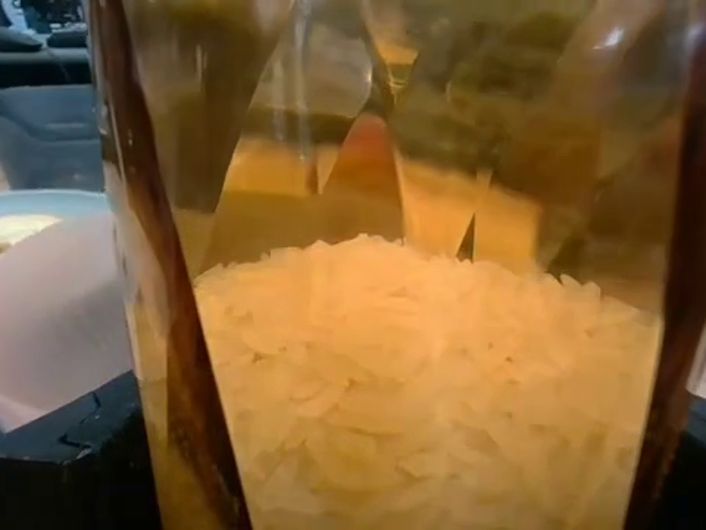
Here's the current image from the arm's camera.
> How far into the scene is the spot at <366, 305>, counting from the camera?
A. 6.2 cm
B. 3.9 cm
A
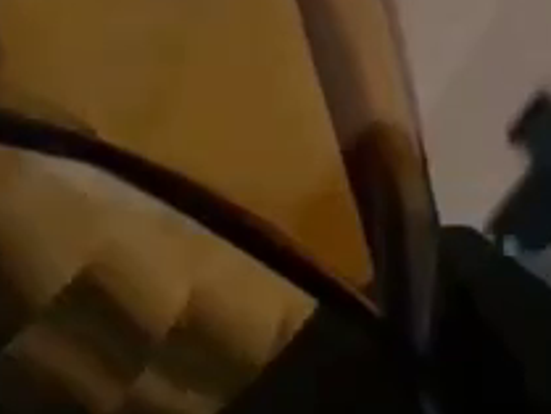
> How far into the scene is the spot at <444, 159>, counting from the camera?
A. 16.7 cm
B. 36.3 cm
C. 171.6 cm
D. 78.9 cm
B
